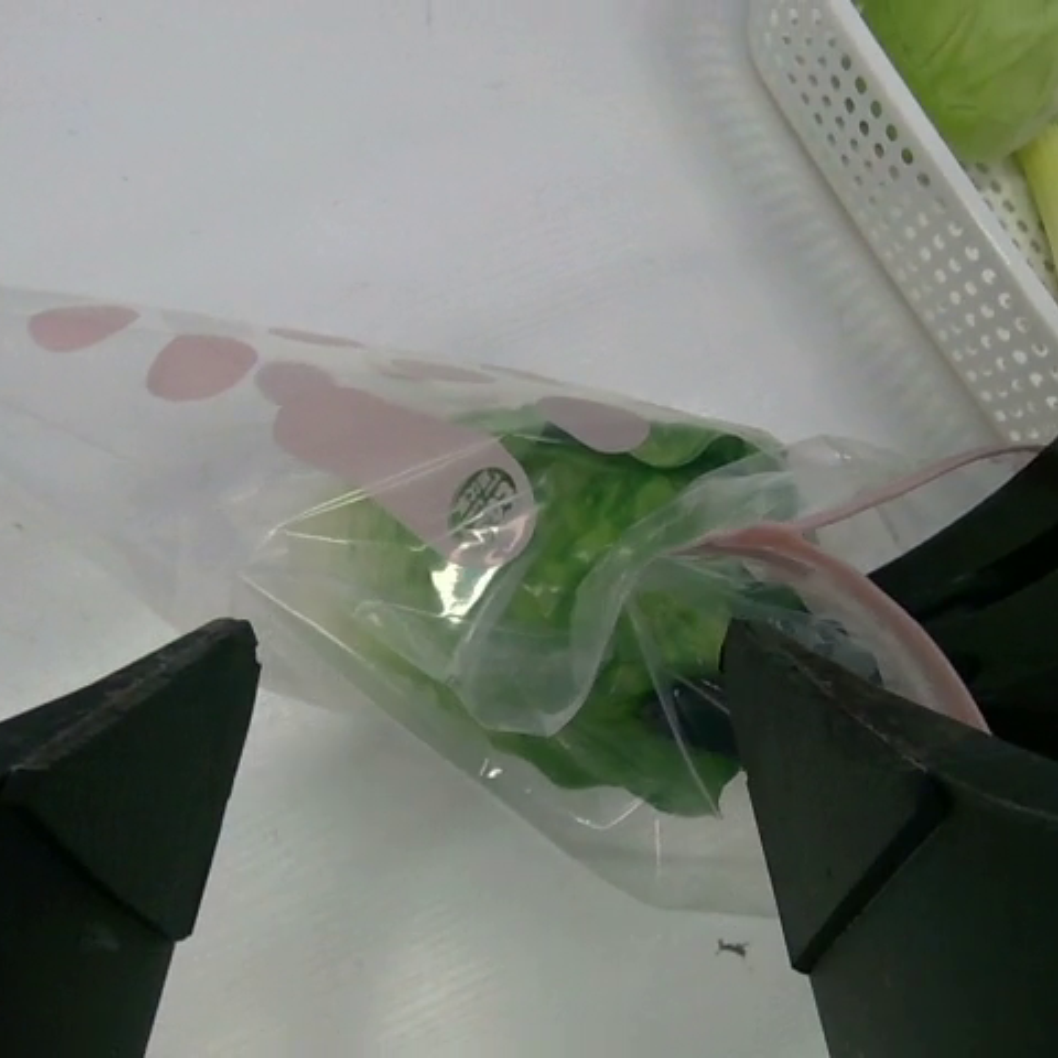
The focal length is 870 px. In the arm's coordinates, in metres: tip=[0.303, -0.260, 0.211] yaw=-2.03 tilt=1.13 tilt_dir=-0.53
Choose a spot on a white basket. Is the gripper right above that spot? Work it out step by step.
White basket: pixel (953, 232)
Where the gripper would land: (433, 699)
Gap right in the image ≈ 0.198 m
Gap up in the image ≈ 0.179 m
Image right, in the arm's axes = (cos(yaw), sin(yaw)) = (cos(-2.03), sin(-2.03)) = (-0.443, -0.896)
Image up, in the arm's axes = (-sin(yaw), cos(yaw)) = (0.896, -0.443)
Move = gap right × image right + gap up × image up = 0.198 × (-0.443, -0.896) + 0.179 × (0.896, -0.443) = (0.073, -0.257) m
Goal = tip + move = (0.303, -0.260) + (0.073, -0.257) = (0.376, -0.517) m
Distance to move = √(0.073² + (-0.257)²) = 0.267 m
Lined up (within 0.02 m)? 0.267 ≥ 0.02, so no
